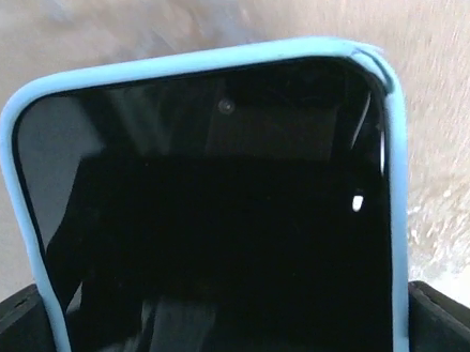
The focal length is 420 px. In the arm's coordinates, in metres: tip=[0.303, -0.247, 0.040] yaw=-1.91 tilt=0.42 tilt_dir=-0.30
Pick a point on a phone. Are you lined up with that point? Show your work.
Phone: pixel (209, 199)
Spot straight below the gripper: (226, 306)
Gap right in the picture ~ -0.003 m
Gap up in the picture ~ 0.027 m
Picture right, in the arm's axes = (cos(yaw), sin(yaw)) = (cos(-1.91), sin(-1.91)) = (-0.333, -0.943)
Picture up, in the arm's axes = (-sin(yaw), cos(yaw)) = (0.943, -0.333)
Move = gap right * picture right + gap up * picture up = -0.003 * (-0.333, -0.943) + 0.027 * (0.943, -0.333) = (0.026, -0.006) m
Goal = tip + move = (0.303, -0.247) + (0.026, -0.006) = (0.329, -0.253) m
Distance to move = sqrt(0.026**2 + (-0.006)**2) = 0.027 m
Lined up (within 0.02 m)? 0.027 >= 0.02, so no
